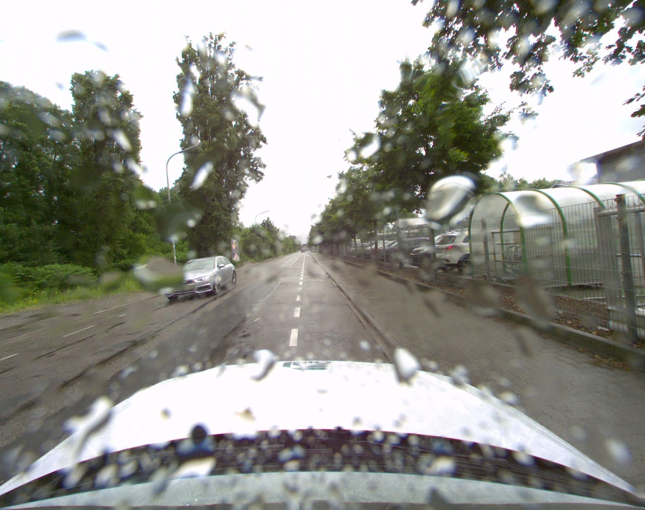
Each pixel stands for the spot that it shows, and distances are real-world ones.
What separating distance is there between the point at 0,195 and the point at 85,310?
100 ft

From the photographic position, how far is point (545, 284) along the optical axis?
734 centimetres

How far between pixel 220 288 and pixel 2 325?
260 inches

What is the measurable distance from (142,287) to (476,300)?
16.8 meters

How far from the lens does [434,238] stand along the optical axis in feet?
27.1

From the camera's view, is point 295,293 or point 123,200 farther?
point 123,200

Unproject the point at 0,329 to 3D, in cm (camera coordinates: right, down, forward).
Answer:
(-941, 215, 817)

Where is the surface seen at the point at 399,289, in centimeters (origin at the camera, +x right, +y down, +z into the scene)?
(222, 100, 898)

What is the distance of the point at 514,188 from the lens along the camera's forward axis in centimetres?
7964

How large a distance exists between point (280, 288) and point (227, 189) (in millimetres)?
27985

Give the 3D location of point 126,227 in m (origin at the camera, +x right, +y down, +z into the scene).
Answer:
(-27.04, -3.67, 39.34)

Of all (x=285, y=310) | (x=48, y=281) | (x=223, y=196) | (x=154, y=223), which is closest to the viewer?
(x=285, y=310)

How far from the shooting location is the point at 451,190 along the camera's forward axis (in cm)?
934

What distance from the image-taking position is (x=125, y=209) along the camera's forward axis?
37.7 m

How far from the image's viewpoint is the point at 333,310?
23.3ft

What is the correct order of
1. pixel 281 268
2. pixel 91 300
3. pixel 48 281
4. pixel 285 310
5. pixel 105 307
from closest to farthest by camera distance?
pixel 285 310, pixel 105 307, pixel 91 300, pixel 281 268, pixel 48 281

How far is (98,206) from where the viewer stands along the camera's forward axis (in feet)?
109

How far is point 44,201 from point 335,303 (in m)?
45.6

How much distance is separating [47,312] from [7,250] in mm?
25175

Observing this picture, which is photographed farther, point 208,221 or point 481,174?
point 208,221

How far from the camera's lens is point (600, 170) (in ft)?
83.9

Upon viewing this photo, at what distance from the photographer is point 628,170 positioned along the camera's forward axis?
2352 centimetres

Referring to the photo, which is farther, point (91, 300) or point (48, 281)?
point (48, 281)
